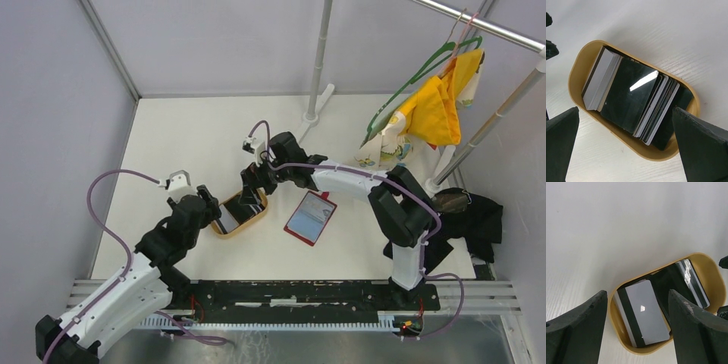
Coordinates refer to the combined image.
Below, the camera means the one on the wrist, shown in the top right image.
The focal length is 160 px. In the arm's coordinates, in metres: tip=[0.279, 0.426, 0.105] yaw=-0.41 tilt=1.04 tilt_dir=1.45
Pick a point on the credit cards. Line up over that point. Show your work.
Credit cards: at (629, 94)
Going straight down, the gripper lands at: (646, 108)
Gap right in the picture ≈ -0.020 m
Gap up in the picture ≈ 0.018 m
Picture right, in the arm's axes = (cos(yaw), sin(yaw)) = (cos(-0.41), sin(-0.41)) = (0.917, -0.399)
Picture up, in the arm's axes = (-sin(yaw), cos(yaw)) = (0.399, 0.917)
Move = gap right × picture right + gap up × picture up = -0.020 × (0.917, -0.399) + 0.018 × (0.399, 0.917) = (-0.011, 0.024) m
Goal = tip + move = (0.279, 0.426) + (-0.011, 0.024) = (0.268, 0.450) m
Distance to move = √((-0.011)² + 0.024²) = 0.026 m
Lined up already (within 0.02 m)? 0.026 ≥ 0.02, so no
